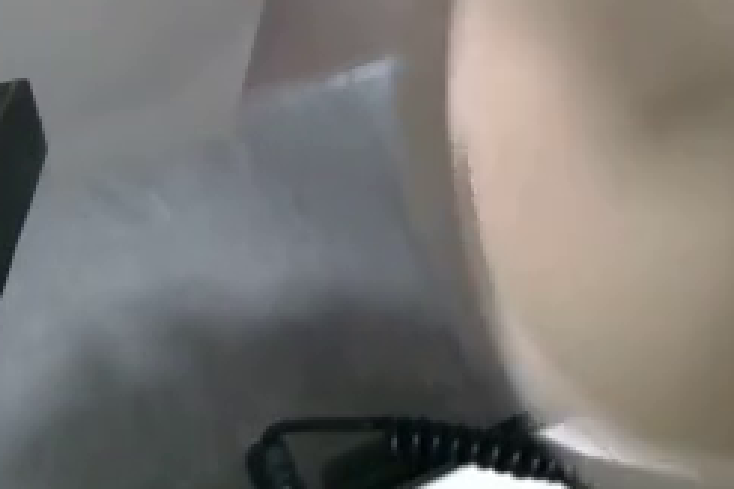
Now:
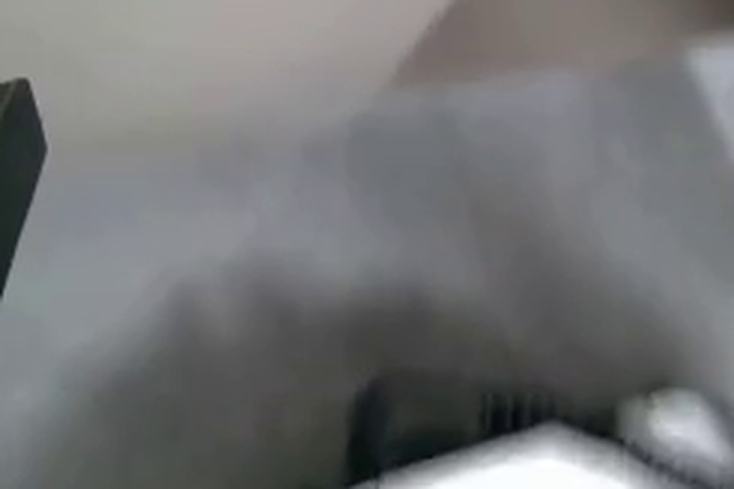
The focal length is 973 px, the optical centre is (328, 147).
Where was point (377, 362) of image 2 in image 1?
[311, 379]
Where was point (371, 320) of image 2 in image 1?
[299, 335]
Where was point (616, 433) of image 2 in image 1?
[540, 449]
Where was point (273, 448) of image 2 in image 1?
[207, 488]
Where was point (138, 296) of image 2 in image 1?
[40, 346]
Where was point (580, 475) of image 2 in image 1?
out of view
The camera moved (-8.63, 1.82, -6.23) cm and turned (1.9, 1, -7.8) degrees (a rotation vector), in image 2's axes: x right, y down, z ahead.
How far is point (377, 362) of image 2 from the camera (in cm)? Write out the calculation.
Same point in image 1: (311, 379)
Lens distortion: small
Without the rotation = (311, 379) rotated by (-1.9, -1, 7.8) degrees = (260, 408)
Disparity in x = 260 - 377 = -117 px
Pixels from centre = 260 - 328 = -68 px
Depth = (focal length * move right - pixels from centre * move ahead) / disparity = (973 * (-8.63) - (-68) * (-6.23)) / (-117) = (-8396.99 - 423.64) / (-117) = -8820.63 / (-117) = 75.4 cm
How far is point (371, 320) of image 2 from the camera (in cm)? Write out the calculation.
Same point in image 1: (299, 335)
Lens distortion: small
Without the rotation = (299, 335) rotated by (-1.9, -1, 7.8) degrees = (254, 362)
Disparity in x = 254 - 371 = -117 px
Pixels from centre = 254 - 328 = -74 px
Depth = (focal length * move right - pixels from centre * move ahead) / disparity = (973 * (-8.63) - (-74) * (-6.23)) / (-117) = (-8396.99 - 461.02) / (-117) = -8858.01 / (-117) = 75.7 cm
